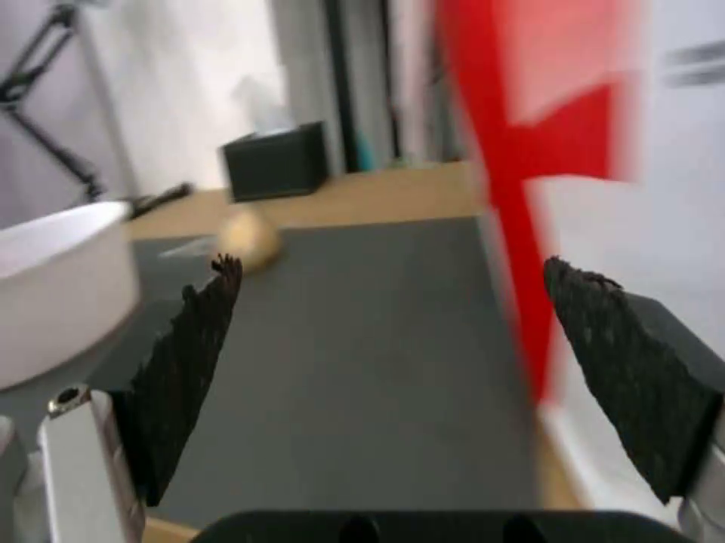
pixel (461, 224) or pixel (501, 213) in front	Pixel (501, 213)
white bowl (x, y)	(53, 286)
